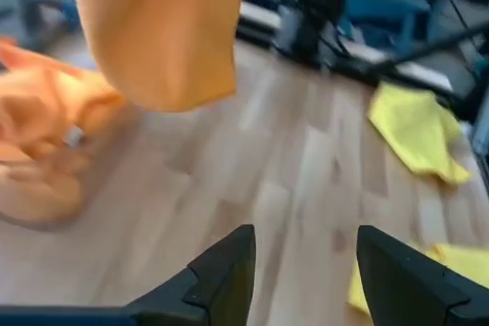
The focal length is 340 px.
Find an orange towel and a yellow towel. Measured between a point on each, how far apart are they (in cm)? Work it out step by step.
Orange towel: at (17, 112), depth ≈ 29.6 cm
Yellow towel: at (418, 126), depth ≈ 58.3 cm
Difference in the image plane ≈ 47.9 cm
Depth difference = 58.3 - 29.6 = 28.7 cm
Total distance = sqrt(difference in the image plane^2 + depth difference^2) = sqrt(47.9^2 + 28.7^2) = 55.8 cm
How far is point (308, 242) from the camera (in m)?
0.397
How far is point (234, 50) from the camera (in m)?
0.647
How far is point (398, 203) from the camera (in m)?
0.484
